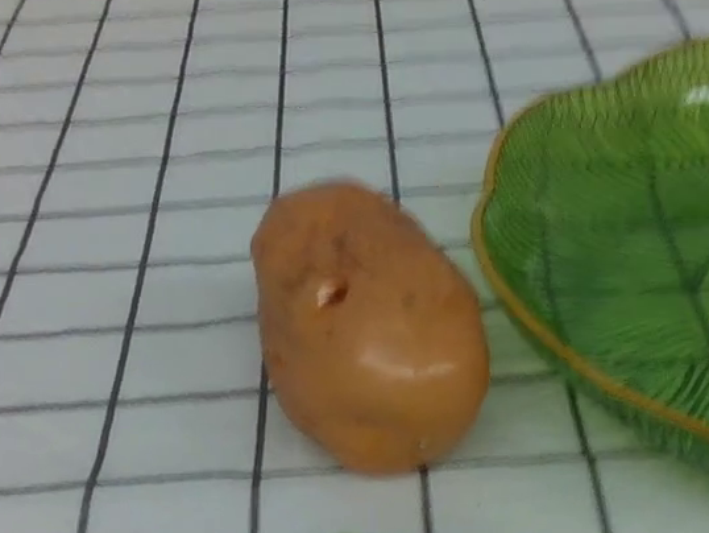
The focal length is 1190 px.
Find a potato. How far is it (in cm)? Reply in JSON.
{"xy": [377, 355], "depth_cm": 30.5}
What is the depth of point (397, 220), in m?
0.335
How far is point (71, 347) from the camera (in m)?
0.399
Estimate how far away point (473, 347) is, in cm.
31.5
